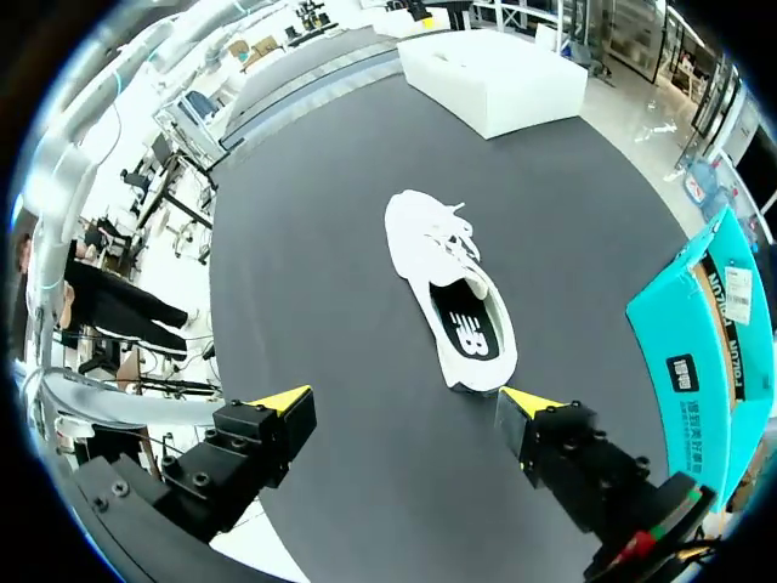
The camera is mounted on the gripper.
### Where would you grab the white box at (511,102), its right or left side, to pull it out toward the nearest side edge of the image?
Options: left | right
right

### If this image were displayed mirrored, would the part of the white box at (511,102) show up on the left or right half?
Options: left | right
left

